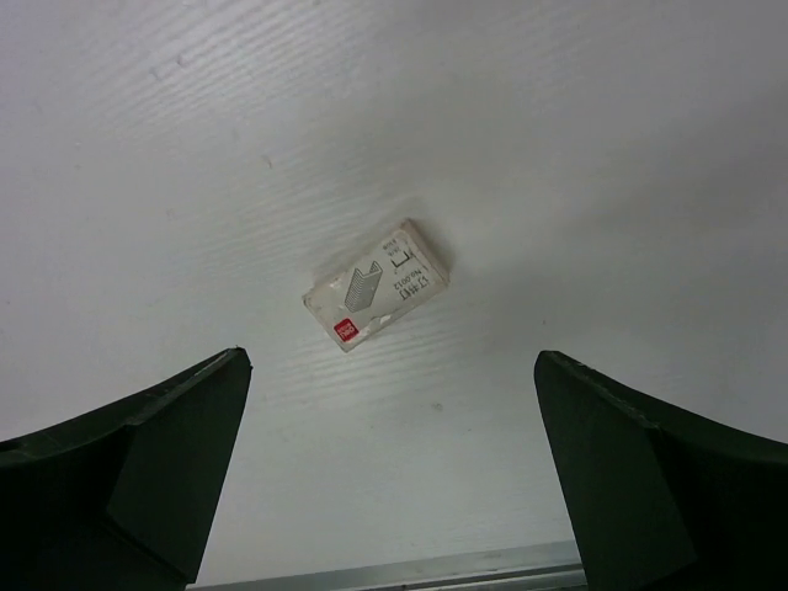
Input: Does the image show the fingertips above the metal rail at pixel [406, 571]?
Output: Yes.
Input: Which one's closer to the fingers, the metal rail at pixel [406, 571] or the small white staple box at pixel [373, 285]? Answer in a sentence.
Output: Given the metal rail at pixel [406, 571] and the small white staple box at pixel [373, 285], the closer one to the gripper is the small white staple box.
